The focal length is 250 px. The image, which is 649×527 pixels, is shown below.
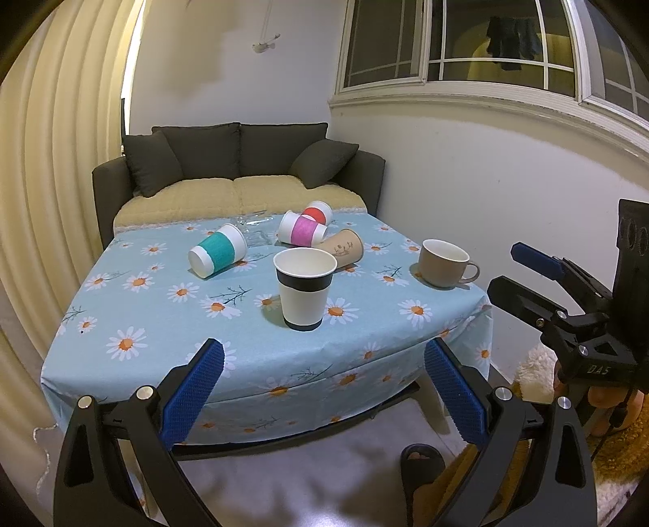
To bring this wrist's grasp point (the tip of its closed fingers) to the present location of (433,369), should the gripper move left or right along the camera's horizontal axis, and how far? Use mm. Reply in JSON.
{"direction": "right", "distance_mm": 49}

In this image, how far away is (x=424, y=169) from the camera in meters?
0.921

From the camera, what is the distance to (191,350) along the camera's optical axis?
0.871 ft

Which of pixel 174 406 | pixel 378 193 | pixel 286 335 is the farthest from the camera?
pixel 378 193

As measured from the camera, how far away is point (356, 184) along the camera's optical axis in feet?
3.970

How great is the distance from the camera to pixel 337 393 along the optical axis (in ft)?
1.183

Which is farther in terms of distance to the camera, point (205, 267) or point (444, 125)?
point (444, 125)

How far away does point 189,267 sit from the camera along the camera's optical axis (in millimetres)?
426

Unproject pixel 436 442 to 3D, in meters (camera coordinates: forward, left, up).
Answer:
(0.545, -0.318, -0.491)

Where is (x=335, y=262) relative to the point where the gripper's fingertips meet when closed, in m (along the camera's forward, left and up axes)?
(0.177, -0.012, 0.047)

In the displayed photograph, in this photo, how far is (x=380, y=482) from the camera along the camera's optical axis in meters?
0.449

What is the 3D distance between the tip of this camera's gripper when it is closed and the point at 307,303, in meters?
0.169

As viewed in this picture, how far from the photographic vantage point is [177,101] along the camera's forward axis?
42.94 inches

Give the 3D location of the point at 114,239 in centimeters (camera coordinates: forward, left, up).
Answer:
(48.9, 56.6, 8.5)

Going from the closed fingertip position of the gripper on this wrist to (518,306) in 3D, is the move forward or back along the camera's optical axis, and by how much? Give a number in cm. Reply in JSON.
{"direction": "back", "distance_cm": 1.9}

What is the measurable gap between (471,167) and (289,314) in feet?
2.626

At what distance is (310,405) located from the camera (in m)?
0.352

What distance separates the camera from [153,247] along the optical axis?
47.6 cm

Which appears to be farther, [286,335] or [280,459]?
[280,459]

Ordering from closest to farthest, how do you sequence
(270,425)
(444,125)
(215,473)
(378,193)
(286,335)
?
(286,335)
(270,425)
(215,473)
(444,125)
(378,193)

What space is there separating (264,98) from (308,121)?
0.350m

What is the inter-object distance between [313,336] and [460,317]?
0.289 m

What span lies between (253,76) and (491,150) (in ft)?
4.719

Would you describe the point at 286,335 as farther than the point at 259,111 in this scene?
No

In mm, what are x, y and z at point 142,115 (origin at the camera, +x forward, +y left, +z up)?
(1038, 1174, 998)

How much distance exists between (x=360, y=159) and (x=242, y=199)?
1.990ft

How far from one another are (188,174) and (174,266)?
1027 millimetres
